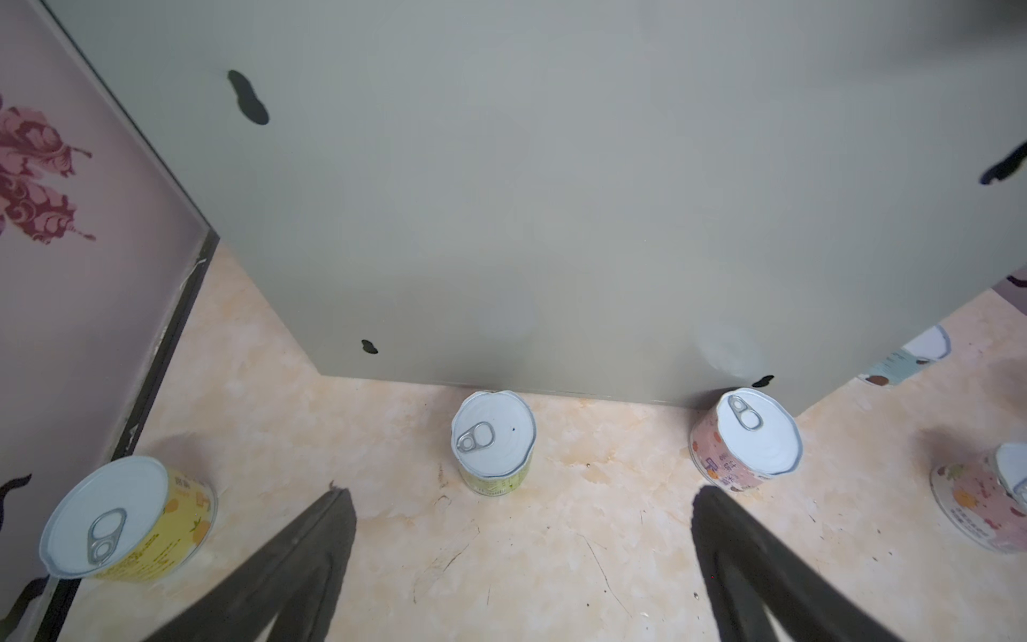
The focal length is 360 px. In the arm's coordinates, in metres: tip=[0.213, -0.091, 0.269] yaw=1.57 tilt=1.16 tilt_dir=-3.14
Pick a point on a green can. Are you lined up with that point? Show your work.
Green can: at (493, 440)
Going straight down, the gripper lands at: (513, 589)
Error right in the image ≈ -0.018 m
Error up in the image ≈ 0.093 m
Image right, in the arm's axes = (cos(yaw), sin(yaw)) = (cos(1.57), sin(1.57)) = (0.001, 1.000)
Image up, in the arm's axes = (-sin(yaw), cos(yaw)) = (-1.000, 0.001)
Move = error right × image right + error up × image up = -0.018 × (0.001, 1.000) + 0.093 × (-1.000, 0.001) = (-0.093, -0.018) m
Goal = tip + move = (0.213, -0.091) + (-0.093, -0.018) = (0.120, -0.109) m
Distance to move = √((-0.093)² + (-0.018)²) = 0.095 m
Lined up (within 0.02 m)? 0.095 ≥ 0.02, so no
